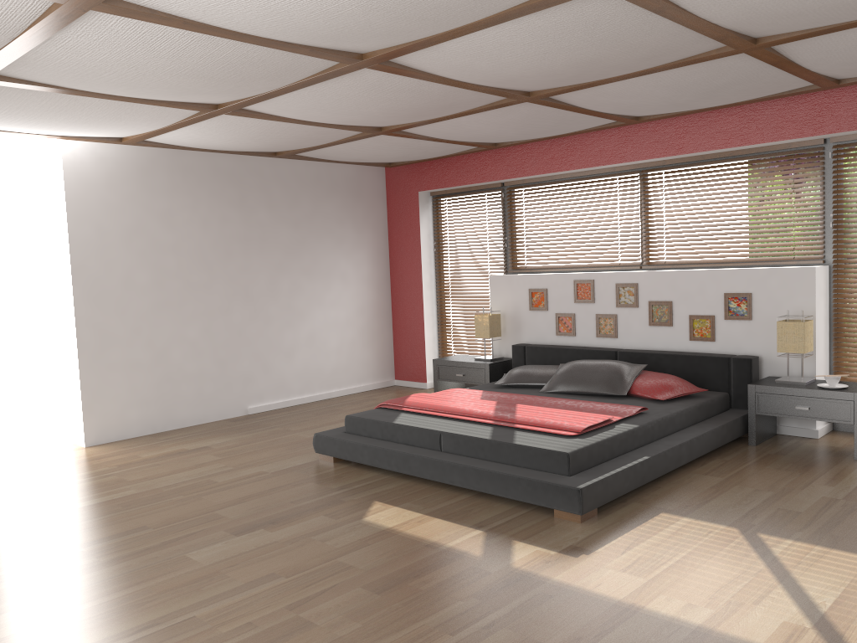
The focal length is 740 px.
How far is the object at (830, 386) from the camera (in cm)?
482.3
